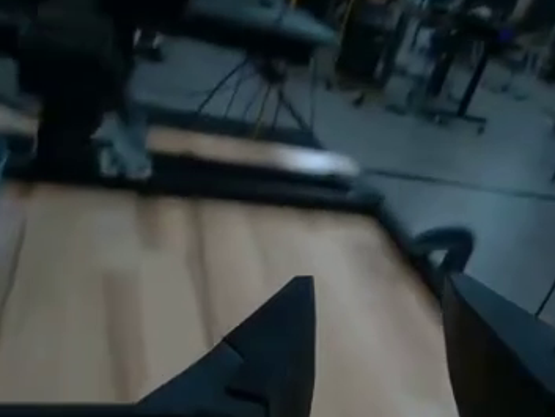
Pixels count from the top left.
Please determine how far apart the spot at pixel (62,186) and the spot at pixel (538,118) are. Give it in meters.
4.476 meters.

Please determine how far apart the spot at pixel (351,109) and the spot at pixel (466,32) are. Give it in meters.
1.163 meters.

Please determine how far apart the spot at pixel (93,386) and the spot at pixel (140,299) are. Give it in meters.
0.090 meters.

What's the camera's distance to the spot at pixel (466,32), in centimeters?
410.1 centimeters.

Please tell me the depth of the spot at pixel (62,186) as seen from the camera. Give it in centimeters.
52.8 centimeters.

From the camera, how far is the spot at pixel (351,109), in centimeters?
408.0 centimeters.

